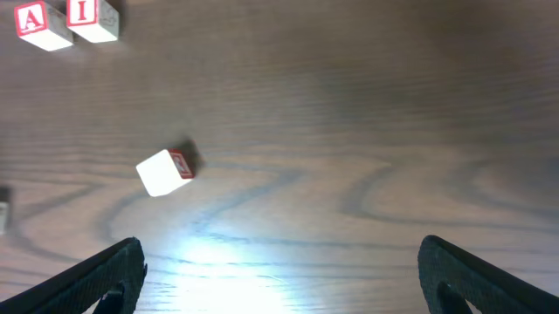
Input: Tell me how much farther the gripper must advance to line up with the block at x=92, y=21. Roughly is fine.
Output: ~21 cm
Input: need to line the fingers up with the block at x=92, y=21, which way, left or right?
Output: left
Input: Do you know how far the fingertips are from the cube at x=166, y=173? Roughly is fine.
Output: ~17 cm
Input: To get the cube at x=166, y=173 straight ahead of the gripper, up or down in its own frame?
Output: down
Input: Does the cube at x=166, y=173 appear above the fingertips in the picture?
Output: yes
